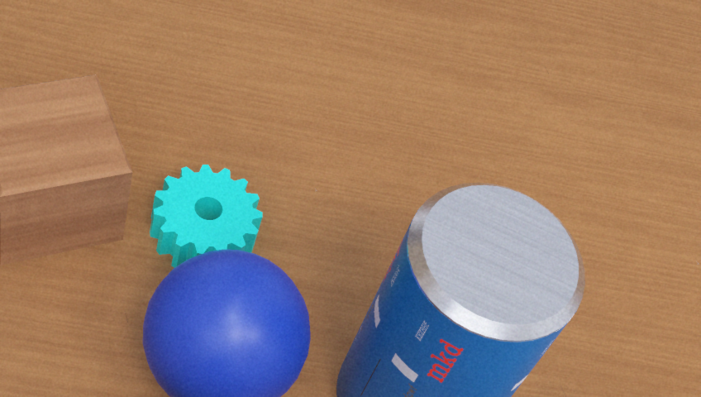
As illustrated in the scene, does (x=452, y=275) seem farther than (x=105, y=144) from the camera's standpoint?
No

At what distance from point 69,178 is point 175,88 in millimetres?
122

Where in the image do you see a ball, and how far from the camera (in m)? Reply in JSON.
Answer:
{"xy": [226, 327], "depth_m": 0.440}

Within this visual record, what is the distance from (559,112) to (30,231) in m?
0.290

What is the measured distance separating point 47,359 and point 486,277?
0.629ft

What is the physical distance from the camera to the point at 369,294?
0.540 m

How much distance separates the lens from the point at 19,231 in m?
0.488

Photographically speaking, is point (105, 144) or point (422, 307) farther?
point (105, 144)

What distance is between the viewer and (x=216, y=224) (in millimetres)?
520

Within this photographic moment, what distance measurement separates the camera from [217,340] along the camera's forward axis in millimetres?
440

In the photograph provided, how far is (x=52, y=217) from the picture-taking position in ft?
1.603

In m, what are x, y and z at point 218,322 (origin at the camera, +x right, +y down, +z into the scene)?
(-0.049, 0.046, 0.441)

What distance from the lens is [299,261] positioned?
21.31 inches

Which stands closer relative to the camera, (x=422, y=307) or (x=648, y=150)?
(x=422, y=307)

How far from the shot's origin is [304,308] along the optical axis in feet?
1.533

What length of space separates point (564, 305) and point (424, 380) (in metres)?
0.060

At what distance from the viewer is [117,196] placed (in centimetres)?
49.5

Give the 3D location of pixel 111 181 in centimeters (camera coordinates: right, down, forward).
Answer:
(-9.8, -0.7, 48.4)
